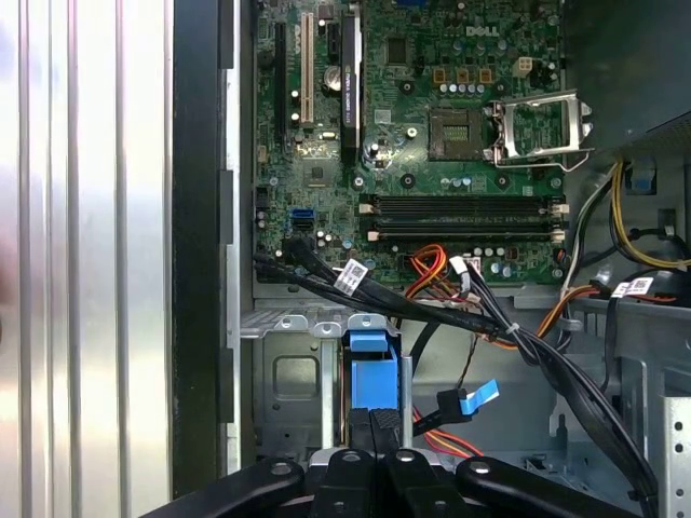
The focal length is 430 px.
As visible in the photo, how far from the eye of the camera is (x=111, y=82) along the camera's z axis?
0.352 metres

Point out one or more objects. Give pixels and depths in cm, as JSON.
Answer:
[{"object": "cage", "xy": [283, 372], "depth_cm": 34.7}, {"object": "blue plug", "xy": [472, 400], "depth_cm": 18.3}, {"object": "disk", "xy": [367, 362], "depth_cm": 19.5}]

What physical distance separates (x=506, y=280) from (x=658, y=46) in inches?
6.90

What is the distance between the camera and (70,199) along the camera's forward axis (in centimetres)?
35.1

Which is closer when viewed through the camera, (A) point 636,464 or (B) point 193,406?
(B) point 193,406

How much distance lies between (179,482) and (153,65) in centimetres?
32.5

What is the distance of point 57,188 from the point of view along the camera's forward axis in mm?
350

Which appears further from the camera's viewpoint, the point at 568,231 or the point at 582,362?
the point at 568,231

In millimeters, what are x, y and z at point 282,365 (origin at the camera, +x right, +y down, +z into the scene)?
(-49, 82, 347)

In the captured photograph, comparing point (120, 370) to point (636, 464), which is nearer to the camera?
point (636, 464)

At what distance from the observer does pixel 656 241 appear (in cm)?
34.7

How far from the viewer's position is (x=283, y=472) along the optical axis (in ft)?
0.343

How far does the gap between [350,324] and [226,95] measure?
0.114m

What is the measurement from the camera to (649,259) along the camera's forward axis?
12.02 inches

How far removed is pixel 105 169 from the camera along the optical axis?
35.1cm

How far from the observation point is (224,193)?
0.599 feet

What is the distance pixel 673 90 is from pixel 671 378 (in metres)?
0.161

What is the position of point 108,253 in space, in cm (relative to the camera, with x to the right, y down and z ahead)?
(-19.3, -0.9, 35.1)
